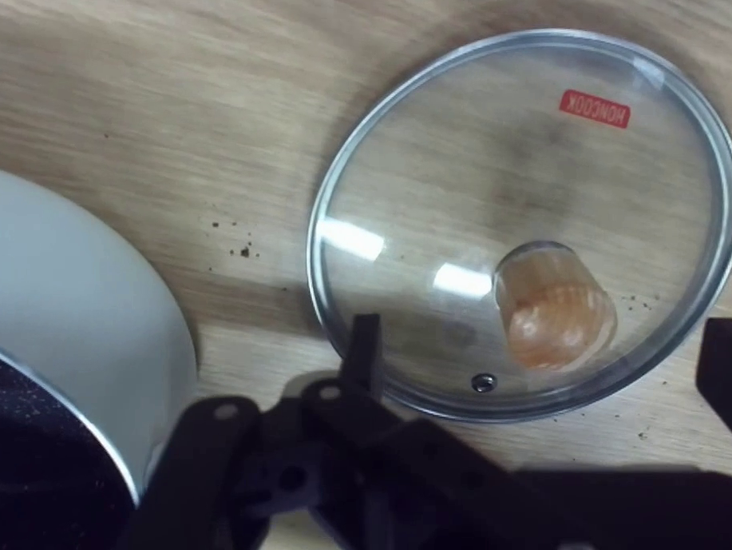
the brown knob, width
Options: 7.3 cm | 1.7 cm | 15.3 cm | 3.5 cm
=> 3.5 cm
Between the lid at x=526, y=225 and the brown knob at x=558, y=312, how far is it?
Options: 22.8 cm | 46.2 cm | 11.2 cm | 5.5 cm
=> 5.5 cm
What's the z-distance of the lid at x=526, y=225 from the camera?
Options: 23.3 cm | 14.8 cm
=> 23.3 cm
